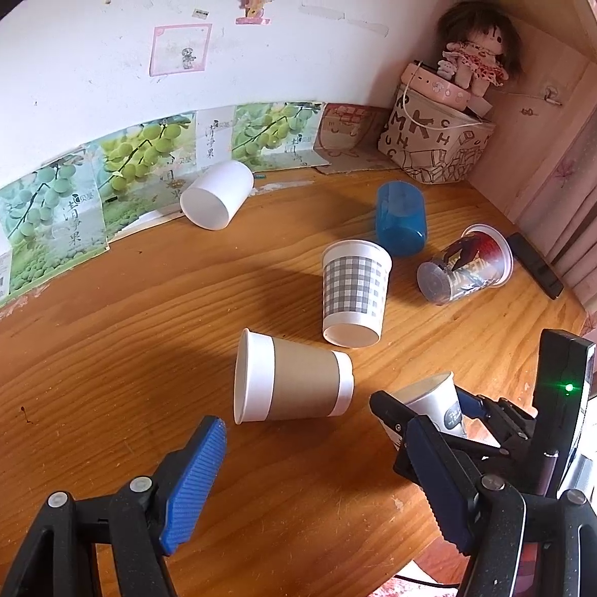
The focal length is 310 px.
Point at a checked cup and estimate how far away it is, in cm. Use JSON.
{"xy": [356, 295], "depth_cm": 26.7}
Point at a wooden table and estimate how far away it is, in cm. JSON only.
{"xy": [110, 356], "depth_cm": 24.9}
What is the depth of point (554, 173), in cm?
42.1
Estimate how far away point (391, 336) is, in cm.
32.5
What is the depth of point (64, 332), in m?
0.246
